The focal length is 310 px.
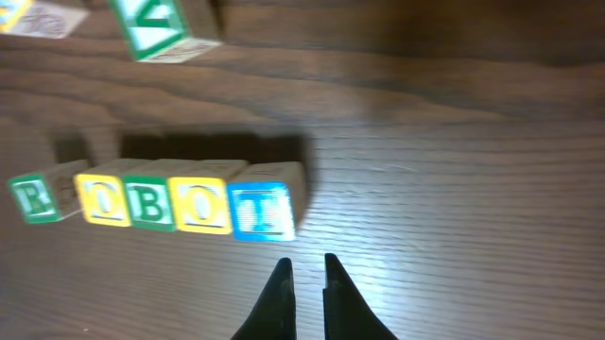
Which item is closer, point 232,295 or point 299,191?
point 299,191

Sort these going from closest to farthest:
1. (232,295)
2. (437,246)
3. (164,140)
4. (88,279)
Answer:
(437,246)
(164,140)
(232,295)
(88,279)

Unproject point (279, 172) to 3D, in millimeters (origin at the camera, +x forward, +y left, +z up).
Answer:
(147, 10, -2)

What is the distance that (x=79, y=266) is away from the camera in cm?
23.6

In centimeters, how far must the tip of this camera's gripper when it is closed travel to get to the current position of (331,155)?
7.6

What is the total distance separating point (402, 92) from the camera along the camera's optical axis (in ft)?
0.454

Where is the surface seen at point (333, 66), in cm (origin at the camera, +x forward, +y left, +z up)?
(14.3, -1.6, 4.8)

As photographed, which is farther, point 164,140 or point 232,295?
point 232,295

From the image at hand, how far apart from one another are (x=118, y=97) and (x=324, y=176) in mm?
129

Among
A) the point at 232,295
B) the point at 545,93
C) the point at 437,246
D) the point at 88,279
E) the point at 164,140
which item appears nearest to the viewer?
the point at 545,93

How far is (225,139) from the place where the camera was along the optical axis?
16.9 centimetres

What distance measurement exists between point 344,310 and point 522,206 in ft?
0.400

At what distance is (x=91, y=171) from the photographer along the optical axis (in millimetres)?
166

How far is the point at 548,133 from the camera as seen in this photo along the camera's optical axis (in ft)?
0.422

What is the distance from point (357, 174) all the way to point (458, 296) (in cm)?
8.5

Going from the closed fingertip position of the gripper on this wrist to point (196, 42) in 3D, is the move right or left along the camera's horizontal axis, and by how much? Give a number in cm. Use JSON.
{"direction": "left", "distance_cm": 4.5}

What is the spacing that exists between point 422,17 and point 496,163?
7.3 cm

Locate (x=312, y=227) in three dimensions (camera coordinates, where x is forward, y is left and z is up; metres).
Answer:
(0.172, -0.007, -0.033)

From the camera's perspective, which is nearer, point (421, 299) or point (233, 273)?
point (421, 299)

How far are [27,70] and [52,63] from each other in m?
0.021

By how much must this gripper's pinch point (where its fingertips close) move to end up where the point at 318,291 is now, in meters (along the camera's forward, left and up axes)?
(0.089, -0.011, -0.039)

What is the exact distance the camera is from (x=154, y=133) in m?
0.180

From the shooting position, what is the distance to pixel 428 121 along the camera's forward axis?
0.139m

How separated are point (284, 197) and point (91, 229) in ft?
0.557

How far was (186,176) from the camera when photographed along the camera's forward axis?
14.9 cm

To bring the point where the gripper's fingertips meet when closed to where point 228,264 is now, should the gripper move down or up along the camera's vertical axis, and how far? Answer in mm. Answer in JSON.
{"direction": "down", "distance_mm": 27}

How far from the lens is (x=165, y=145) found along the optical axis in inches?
7.11
